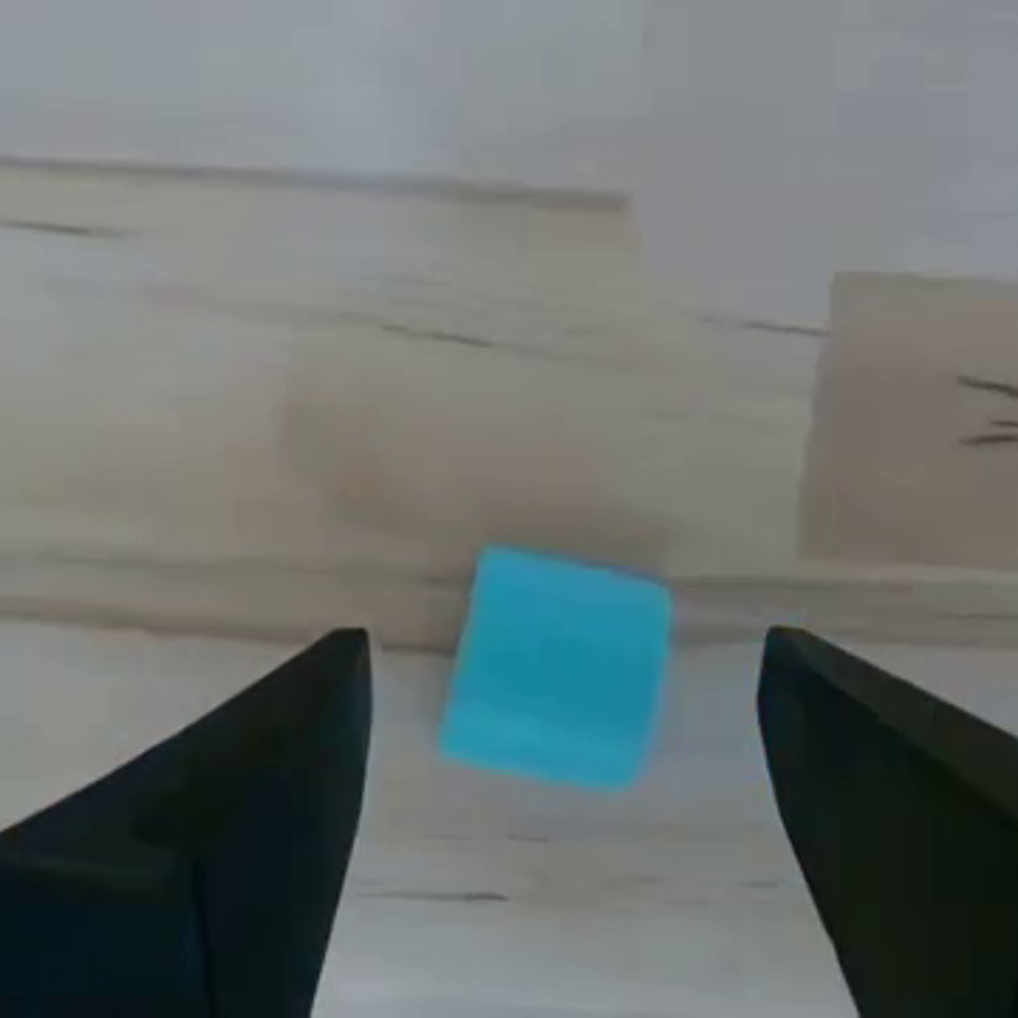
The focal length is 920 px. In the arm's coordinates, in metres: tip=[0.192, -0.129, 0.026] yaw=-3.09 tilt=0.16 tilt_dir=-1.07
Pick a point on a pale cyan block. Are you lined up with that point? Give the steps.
Pale cyan block: at (552, 671)
Spot straight below the gripper: (567, 587)
Error right in the image ~ -0.002 m
Error up in the image ~ -0.013 m
Image right, in the arm's axes = (cos(yaw), sin(yaw)) = (cos(-3.09), sin(-3.09)) = (-0.999, -0.052)
Image up, in the arm's axes = (-sin(yaw), cos(yaw)) = (0.052, -0.999)
Move = error right * image right + error up * image up = -0.002 * (-0.999, -0.052) + (-0.013) * (0.052, -0.999) = (0.001, 0.013) m
Target = tip + move = (0.192, -0.129) + (0.001, 0.013) = (0.193, -0.116) m
Length of the move = sqrt(0.001**2 + 0.013**2) = 0.013 m
Lined up (within 0.02 m)? 0.013 < 0.02, so yes
